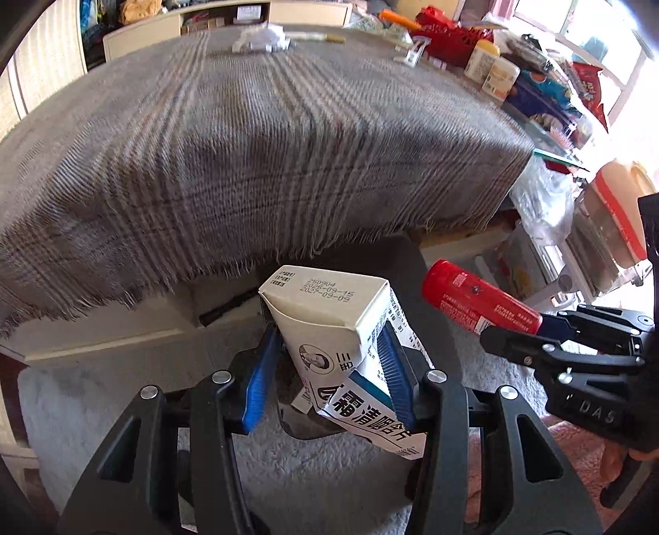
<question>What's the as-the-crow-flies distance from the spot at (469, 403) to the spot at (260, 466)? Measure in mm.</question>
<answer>425 mm</answer>
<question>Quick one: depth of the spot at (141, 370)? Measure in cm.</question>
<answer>33.9 cm</answer>
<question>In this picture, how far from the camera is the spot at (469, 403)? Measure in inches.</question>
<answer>2.5 in</answer>
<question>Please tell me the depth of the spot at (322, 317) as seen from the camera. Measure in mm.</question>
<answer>90 mm</answer>
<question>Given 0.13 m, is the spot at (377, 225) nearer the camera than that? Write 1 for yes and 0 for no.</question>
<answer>0</answer>
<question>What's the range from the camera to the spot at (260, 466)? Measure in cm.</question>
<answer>31.8 cm</answer>
